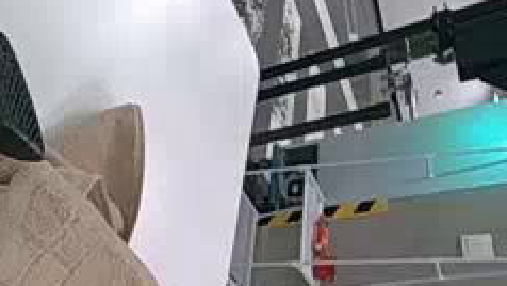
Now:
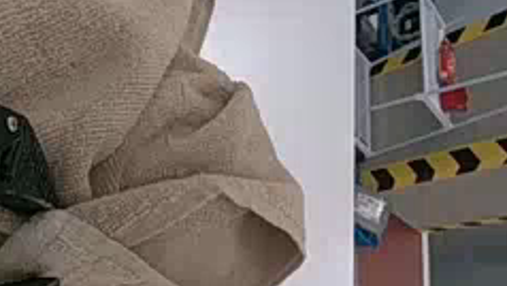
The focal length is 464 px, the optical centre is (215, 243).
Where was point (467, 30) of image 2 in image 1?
[341, 209]
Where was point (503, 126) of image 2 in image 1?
out of view
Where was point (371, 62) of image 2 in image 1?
[260, 215]
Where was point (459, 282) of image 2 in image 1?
out of view
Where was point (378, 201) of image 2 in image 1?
out of view
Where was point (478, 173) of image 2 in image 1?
out of view
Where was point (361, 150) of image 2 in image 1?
out of view
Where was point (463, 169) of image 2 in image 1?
out of view
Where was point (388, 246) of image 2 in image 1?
out of view
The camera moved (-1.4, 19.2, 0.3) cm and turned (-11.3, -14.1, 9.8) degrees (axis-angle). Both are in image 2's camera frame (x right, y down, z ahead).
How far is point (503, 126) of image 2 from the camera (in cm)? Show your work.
Same point in image 1: out of view, so can't triangulate
Estimated depth ≈ 192.5 cm
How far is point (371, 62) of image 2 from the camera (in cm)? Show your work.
Same point in image 1: (260, 215)
Lens distortion: small
Without the rotation = (260, 215) rotated by (11.3, 14.1, -9.8) degrees = (370, 98)
Parallax in y = 98 − 62 = 36 px
Pixels from centre = 98 − 243 = -145 px
Depth = (focal length × move down − pixels from centre × move ahead) ÷ parallax = (464 × 19.2 − (-145) × 0.3) ÷ 36 = (8908.8 − (-43.5)) ÷ 36 = 8952.3 ÷ 36 = 248.7 cm
